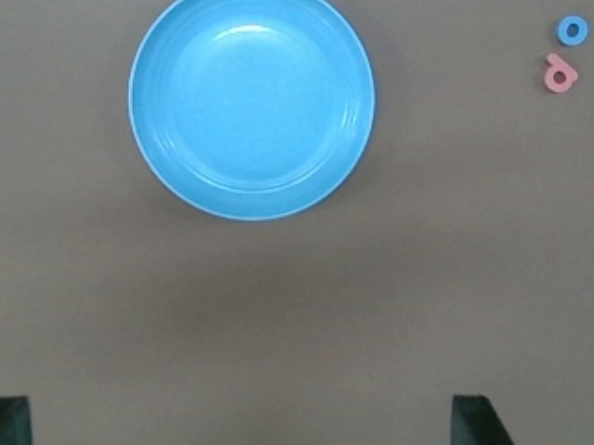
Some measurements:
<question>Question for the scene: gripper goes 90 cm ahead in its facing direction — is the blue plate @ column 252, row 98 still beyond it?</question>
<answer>no</answer>
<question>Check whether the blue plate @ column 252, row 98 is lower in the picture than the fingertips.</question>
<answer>no</answer>
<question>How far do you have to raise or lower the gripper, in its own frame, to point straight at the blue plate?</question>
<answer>6.1 cm up</answer>
